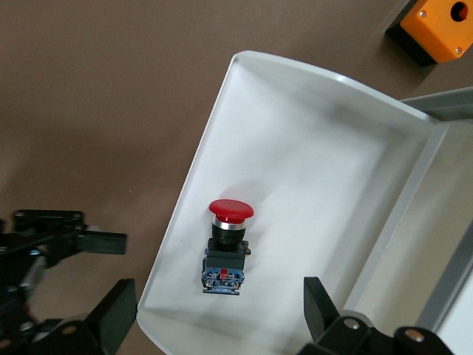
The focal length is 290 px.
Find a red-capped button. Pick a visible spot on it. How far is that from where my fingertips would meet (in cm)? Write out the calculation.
Where the fingertips would meet: at (219, 282), depth ≈ 16.4 cm
Red-capped button: at (230, 211), depth ≈ 23.6 cm
Forward = object depth − fingertip depth = 23.6 − 16.4 = 7.2 cm
Right of the fingertips ≈ 0.5 cm
Down from the fingertips ≈ -3.3 cm
Distance = √(forward² + right² + down²) = √(7.2² + 0.5² + (-3.3)²) = 7.9 cm
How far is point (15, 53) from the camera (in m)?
0.36
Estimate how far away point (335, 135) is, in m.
0.26
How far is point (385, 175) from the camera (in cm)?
26.3
